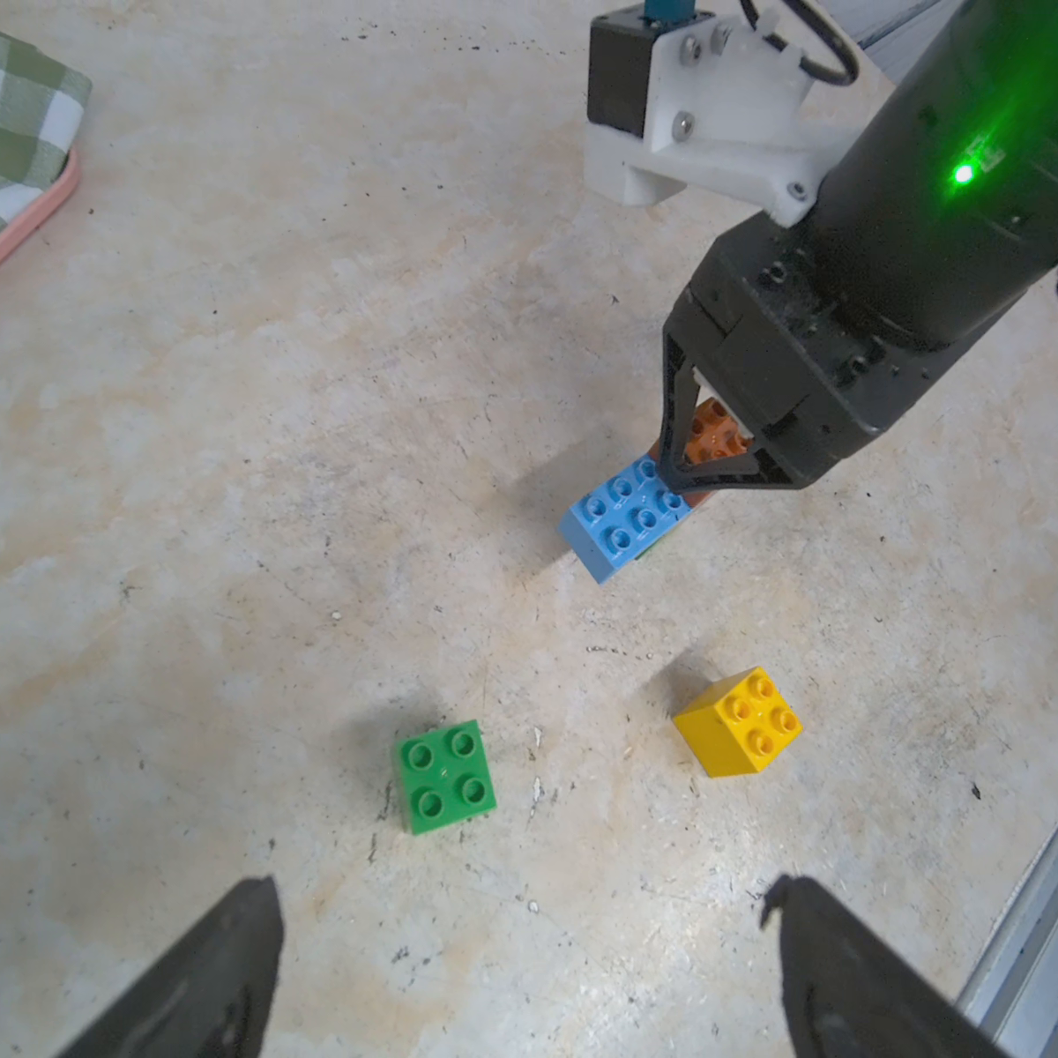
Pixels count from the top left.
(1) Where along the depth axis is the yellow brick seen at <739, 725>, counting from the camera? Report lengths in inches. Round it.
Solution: 10 inches
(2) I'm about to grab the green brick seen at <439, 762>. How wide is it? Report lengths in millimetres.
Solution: 31 millimetres
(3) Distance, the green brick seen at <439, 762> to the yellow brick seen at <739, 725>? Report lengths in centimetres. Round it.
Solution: 13 centimetres
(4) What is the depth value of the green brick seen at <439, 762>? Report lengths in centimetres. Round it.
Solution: 22 centimetres
